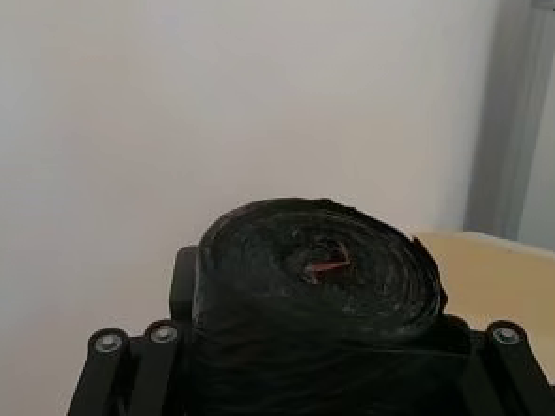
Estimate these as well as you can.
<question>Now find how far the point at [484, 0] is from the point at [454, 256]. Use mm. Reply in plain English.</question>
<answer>That's roughly 320 mm.</answer>
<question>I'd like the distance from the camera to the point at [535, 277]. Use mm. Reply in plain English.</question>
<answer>Depth: 617 mm.</answer>
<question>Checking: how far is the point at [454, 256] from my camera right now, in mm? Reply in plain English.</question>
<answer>Maybe 637 mm.</answer>
